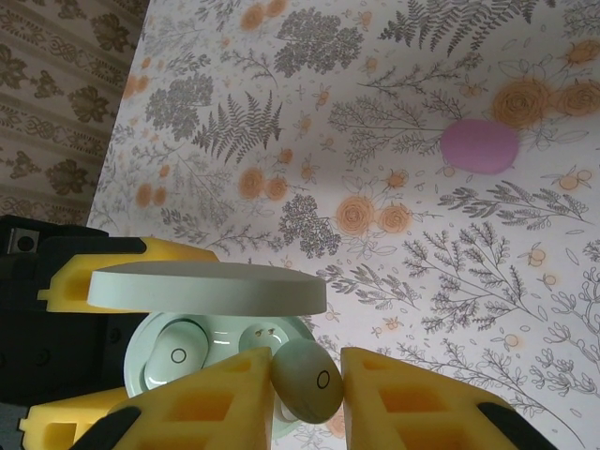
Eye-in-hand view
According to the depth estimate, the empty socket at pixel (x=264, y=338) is 10.8cm from the camera.
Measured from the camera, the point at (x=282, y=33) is 46.7cm away.
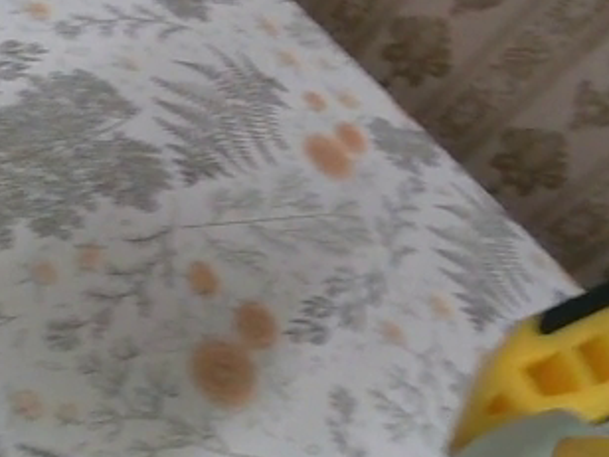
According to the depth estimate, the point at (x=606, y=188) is 69.0cm from the camera.
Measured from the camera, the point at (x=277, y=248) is 47.9cm away.
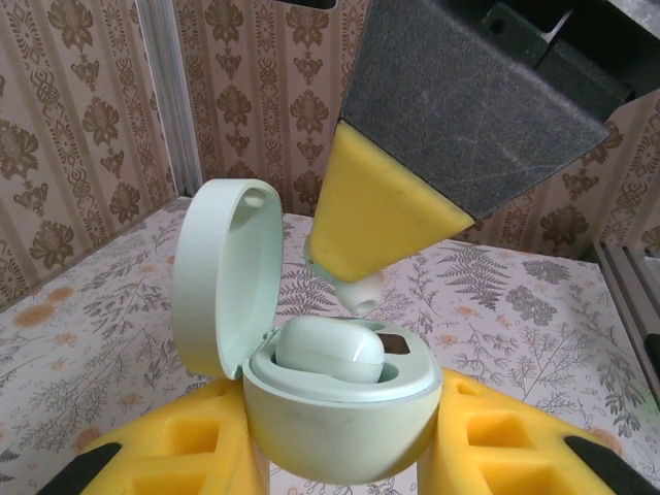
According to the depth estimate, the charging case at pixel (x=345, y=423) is 6.2cm from the camera.
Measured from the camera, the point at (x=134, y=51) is 64.0cm away.
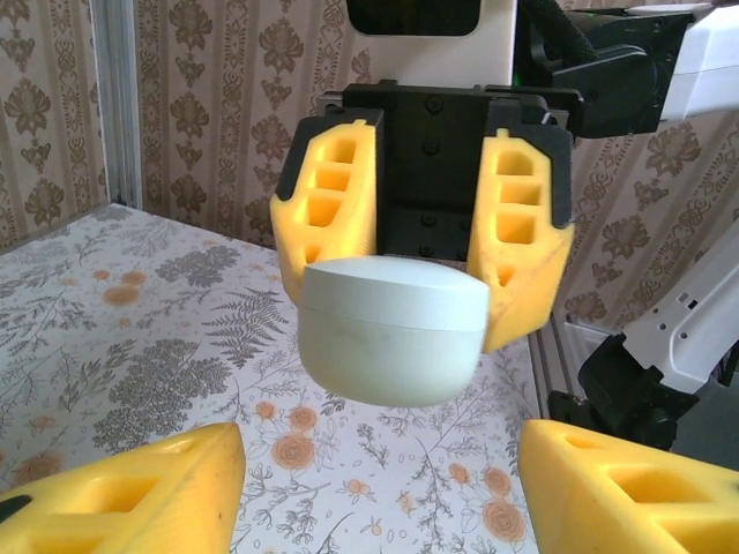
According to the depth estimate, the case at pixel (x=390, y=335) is 7.9cm from the camera.
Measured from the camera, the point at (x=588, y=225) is 67.1cm away.
